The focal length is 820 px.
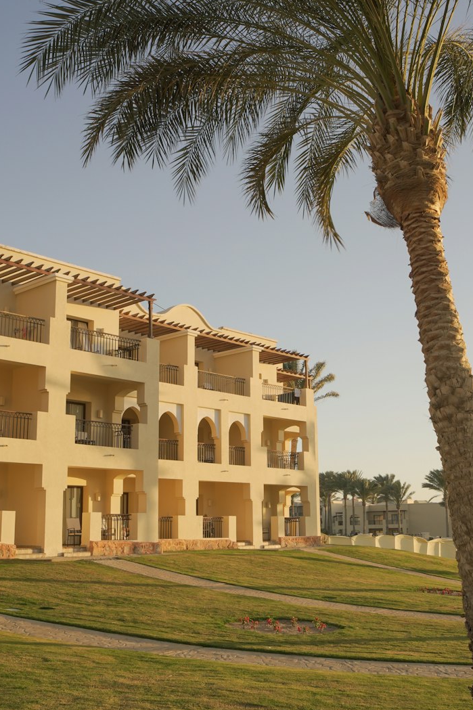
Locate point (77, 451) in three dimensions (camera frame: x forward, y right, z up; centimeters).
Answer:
(2717, -527, -319)

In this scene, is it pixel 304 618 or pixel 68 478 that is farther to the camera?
pixel 68 478

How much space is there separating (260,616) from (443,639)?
4.08m

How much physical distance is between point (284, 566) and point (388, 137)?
20531mm

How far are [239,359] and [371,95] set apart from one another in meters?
28.2

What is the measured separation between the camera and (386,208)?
29.8 feet

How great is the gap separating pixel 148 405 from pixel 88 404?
220 centimetres

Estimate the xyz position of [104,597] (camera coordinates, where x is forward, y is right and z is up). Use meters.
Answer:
(18.54, -3.01, -5.52)

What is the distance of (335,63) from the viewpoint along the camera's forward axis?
923cm

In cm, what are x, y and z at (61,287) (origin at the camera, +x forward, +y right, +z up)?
(2718, -574, 222)

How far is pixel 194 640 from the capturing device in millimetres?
14308

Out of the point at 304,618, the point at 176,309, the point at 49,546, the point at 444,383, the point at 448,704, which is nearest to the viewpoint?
the point at 444,383

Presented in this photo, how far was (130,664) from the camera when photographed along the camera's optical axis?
1112 centimetres

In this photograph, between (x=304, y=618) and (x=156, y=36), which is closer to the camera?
(x=156, y=36)

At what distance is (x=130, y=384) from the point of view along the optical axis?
3063 centimetres

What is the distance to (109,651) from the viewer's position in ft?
40.1

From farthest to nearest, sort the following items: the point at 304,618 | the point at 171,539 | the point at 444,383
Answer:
the point at 171,539 > the point at 304,618 > the point at 444,383

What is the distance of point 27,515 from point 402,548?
19414 millimetres

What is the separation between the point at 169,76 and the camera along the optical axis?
10772 millimetres

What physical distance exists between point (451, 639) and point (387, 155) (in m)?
10.3

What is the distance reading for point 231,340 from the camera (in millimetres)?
35982

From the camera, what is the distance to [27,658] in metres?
10.8
